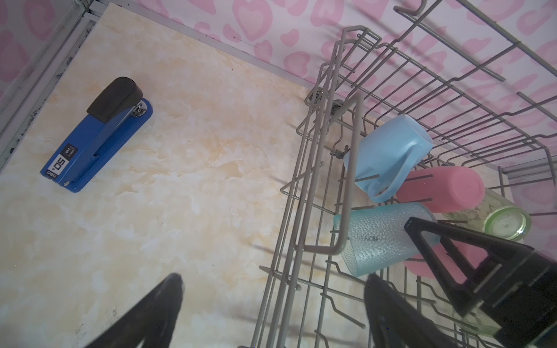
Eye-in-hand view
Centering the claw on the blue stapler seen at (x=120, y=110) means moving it 19cm left and 4cm up.
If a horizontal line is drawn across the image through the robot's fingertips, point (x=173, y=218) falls above it.
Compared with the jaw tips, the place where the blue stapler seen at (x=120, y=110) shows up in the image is higher.
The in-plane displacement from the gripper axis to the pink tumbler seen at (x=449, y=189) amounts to 27cm right and 6cm down.
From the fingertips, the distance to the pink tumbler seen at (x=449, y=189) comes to 33cm.
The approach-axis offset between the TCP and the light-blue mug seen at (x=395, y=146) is 19cm.
